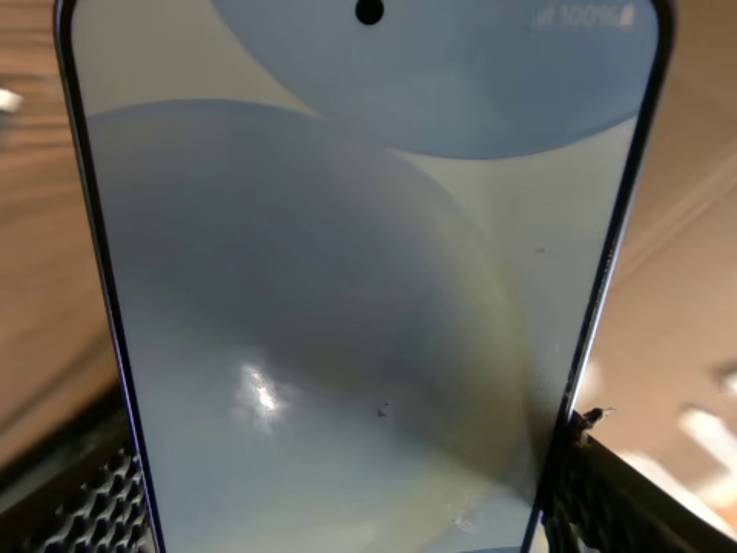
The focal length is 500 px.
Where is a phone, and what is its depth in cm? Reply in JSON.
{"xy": [358, 155], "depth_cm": 6.9}
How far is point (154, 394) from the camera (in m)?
0.085
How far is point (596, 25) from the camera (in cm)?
6.2
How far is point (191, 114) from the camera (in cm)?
6.7
